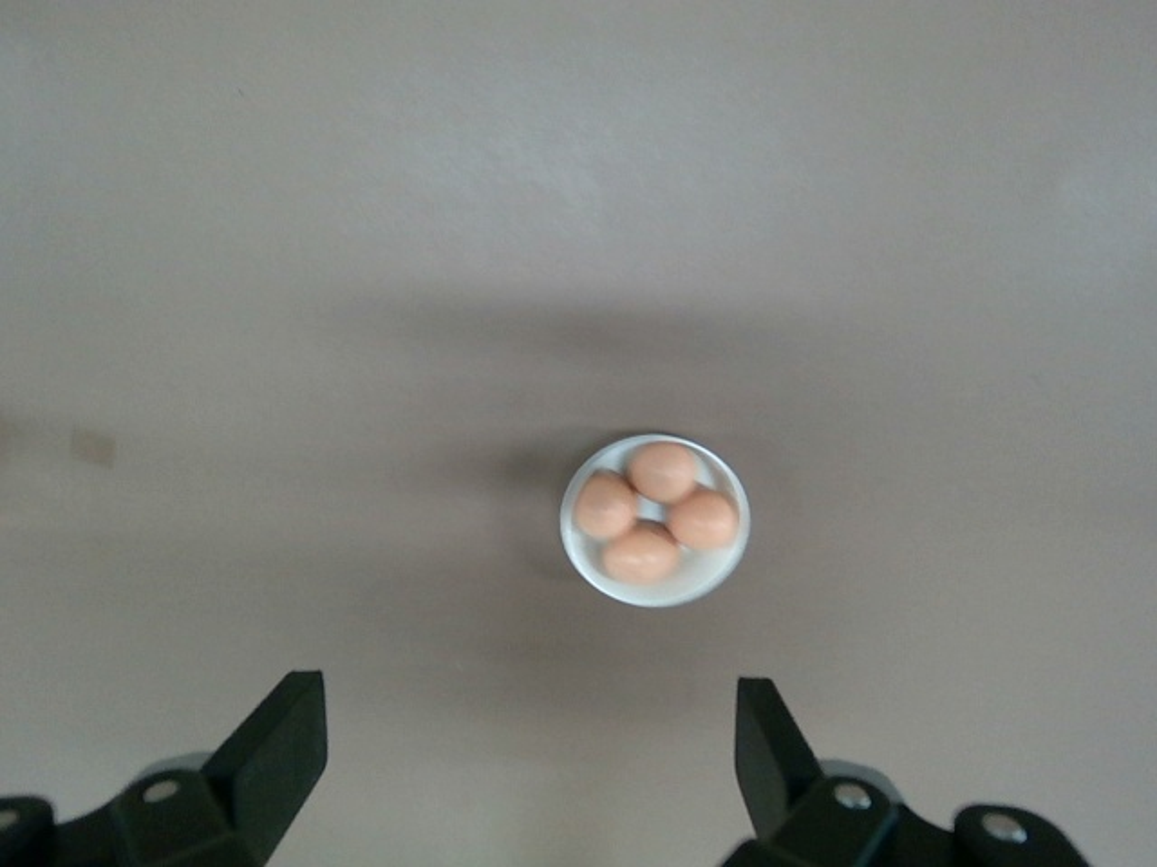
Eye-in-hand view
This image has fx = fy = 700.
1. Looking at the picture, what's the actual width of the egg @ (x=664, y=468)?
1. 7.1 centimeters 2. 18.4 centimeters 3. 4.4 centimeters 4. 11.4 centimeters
3
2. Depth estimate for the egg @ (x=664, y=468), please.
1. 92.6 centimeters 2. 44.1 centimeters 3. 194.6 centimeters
2
